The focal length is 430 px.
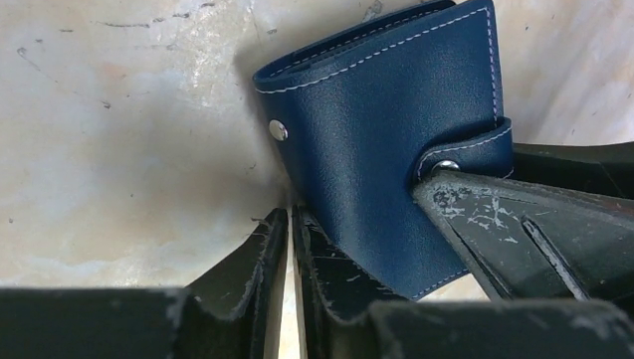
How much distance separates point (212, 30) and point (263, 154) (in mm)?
42

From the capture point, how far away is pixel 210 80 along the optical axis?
0.114 metres

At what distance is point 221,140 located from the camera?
4.89 inches

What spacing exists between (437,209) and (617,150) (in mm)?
83

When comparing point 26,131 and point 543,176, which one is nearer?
point 26,131

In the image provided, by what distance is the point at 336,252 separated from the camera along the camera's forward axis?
0.106 meters

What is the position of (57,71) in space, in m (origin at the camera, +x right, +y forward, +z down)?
(-0.059, 0.092, -0.025)

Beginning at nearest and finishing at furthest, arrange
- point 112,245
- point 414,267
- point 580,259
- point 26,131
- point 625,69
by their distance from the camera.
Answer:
point 26,131 → point 112,245 → point 580,259 → point 414,267 → point 625,69

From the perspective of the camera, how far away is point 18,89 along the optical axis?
0.293 feet

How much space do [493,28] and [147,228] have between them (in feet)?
0.397

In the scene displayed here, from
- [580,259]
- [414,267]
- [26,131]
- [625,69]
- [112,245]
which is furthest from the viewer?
[625,69]

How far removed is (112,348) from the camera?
0.037m

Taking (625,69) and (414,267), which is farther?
(625,69)

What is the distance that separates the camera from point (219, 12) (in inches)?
4.19

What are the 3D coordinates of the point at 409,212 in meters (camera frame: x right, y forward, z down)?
(0.031, 0.150, 0.011)

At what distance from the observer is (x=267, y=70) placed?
11.9 centimetres

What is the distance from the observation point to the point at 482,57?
13.6cm

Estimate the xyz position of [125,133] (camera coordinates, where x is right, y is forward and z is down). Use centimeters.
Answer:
(-5.0, 10.8, -1.2)

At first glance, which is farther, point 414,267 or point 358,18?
point 414,267

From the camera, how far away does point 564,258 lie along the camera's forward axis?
14.5cm

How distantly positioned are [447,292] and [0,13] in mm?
240

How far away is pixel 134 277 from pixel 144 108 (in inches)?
2.16

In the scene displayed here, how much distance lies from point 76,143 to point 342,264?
0.233ft
